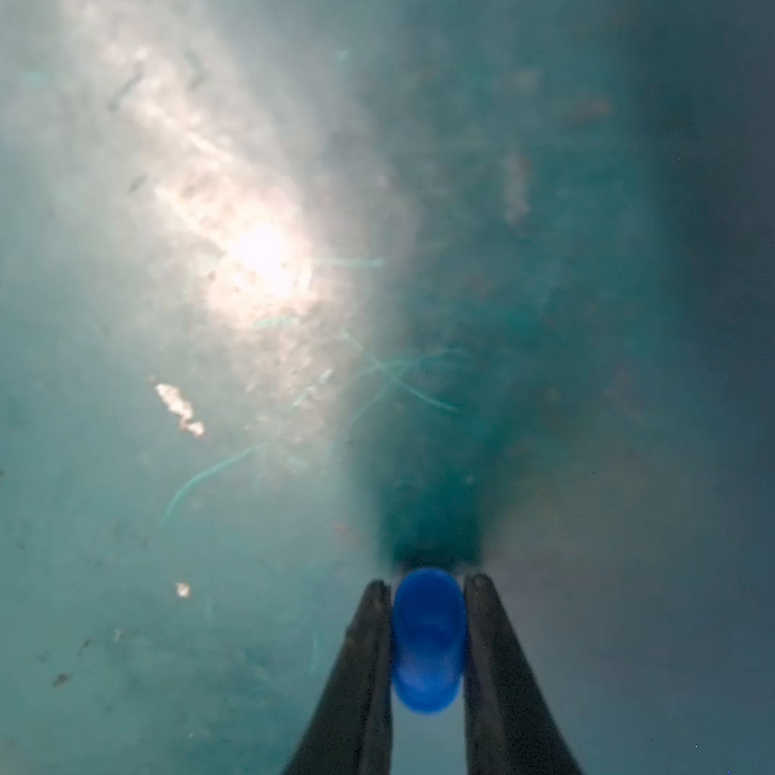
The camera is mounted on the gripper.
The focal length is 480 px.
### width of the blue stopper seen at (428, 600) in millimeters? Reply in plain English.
Roughly 13 millimetres.

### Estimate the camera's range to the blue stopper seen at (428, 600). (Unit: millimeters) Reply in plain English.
That's 87 millimetres.

